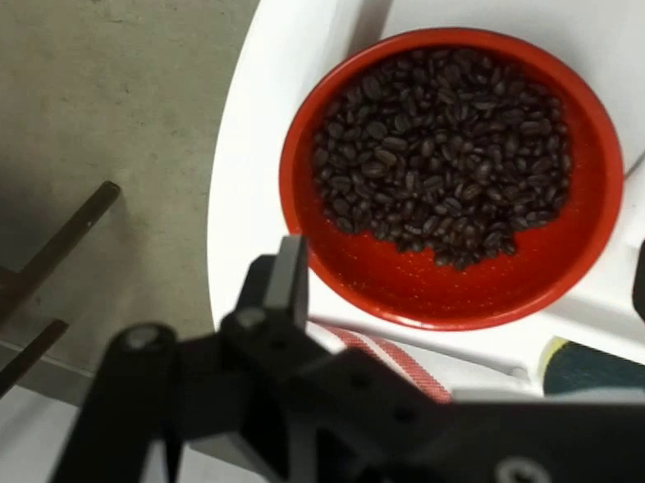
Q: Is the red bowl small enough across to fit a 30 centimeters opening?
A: yes
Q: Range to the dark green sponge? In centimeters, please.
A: 37.0 centimeters
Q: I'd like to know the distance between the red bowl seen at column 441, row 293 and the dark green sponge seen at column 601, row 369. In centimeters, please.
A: 12.1 centimeters
